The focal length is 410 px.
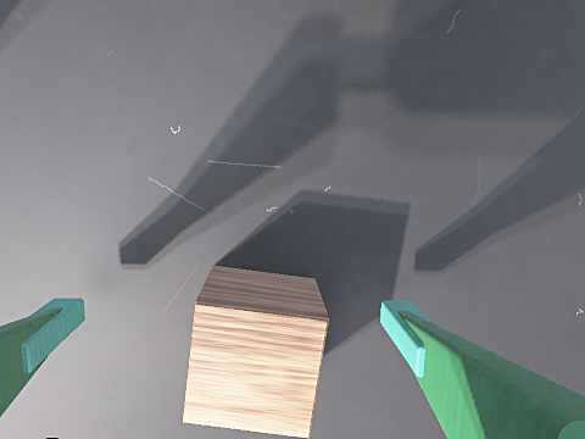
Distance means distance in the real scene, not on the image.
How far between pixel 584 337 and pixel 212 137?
0.533 ft

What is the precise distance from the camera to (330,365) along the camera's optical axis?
0.166m

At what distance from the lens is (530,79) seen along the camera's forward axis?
0.499 ft

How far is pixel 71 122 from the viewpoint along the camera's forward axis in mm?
145

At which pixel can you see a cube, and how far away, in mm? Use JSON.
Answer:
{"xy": [256, 353], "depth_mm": 122}

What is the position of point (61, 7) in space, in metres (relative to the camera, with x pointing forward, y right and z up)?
(0.139, -0.080, 0.074)

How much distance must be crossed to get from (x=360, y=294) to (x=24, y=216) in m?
0.131

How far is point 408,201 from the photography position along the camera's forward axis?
0.515ft

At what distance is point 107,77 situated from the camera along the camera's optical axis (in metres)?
0.143

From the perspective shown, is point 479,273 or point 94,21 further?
point 479,273

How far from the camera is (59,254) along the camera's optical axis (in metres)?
0.153

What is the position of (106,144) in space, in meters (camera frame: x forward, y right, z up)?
(0.147, -0.068, 0.027)

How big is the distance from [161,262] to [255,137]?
0.059 m

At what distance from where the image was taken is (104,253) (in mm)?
154

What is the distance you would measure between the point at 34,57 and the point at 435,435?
0.211 m

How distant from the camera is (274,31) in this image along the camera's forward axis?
0.144 m
